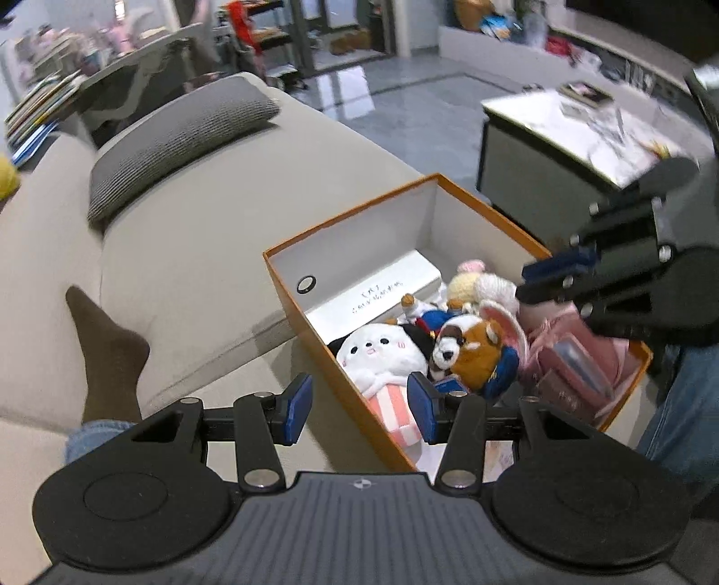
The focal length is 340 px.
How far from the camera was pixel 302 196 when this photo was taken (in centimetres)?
52.9

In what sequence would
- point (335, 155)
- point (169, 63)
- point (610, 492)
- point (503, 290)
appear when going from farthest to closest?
point (169, 63) > point (335, 155) > point (503, 290) > point (610, 492)

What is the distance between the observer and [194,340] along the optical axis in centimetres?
39.3

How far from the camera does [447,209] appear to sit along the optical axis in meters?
0.368

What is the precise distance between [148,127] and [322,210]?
53.8 cm

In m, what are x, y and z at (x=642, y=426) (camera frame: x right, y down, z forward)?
(0.307, 0.125, 0.259)

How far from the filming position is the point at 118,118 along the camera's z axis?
894mm

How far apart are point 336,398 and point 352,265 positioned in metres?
0.144

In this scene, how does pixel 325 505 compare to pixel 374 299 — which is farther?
pixel 374 299

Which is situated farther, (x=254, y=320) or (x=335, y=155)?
(x=335, y=155)

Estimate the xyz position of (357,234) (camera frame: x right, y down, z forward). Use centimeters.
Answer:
(-0.2, -7.9, 34.6)

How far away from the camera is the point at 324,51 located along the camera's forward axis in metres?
2.271

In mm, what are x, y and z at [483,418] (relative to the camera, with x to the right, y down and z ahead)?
(34, 29, 86)

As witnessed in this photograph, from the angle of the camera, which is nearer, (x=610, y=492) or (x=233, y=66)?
(x=610, y=492)

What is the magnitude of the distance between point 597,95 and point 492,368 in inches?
49.23

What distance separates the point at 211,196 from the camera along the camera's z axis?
22.58 inches

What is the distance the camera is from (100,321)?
372 mm

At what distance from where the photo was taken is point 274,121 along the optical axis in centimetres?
73.7

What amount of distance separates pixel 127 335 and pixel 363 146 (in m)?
0.524

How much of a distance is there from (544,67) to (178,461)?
3223mm

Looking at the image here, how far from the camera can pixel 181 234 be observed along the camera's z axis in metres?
0.521

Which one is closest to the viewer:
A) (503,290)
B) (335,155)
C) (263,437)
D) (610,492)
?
(610,492)

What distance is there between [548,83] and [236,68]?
2453mm
